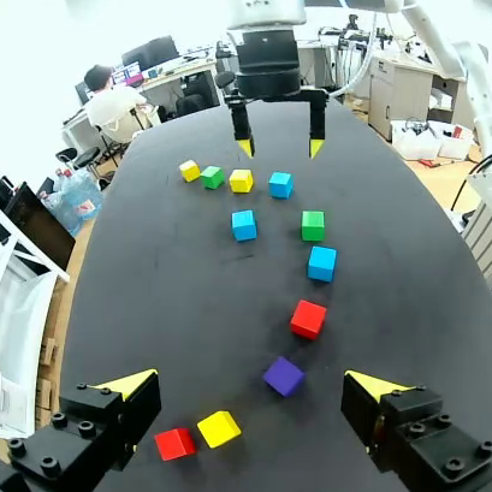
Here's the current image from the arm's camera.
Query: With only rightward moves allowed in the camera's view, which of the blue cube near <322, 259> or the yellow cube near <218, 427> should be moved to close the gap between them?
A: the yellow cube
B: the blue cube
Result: A
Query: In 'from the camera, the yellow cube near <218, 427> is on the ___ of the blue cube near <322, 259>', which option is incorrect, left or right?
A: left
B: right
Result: B
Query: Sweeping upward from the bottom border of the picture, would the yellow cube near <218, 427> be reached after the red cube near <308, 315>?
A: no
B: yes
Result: A
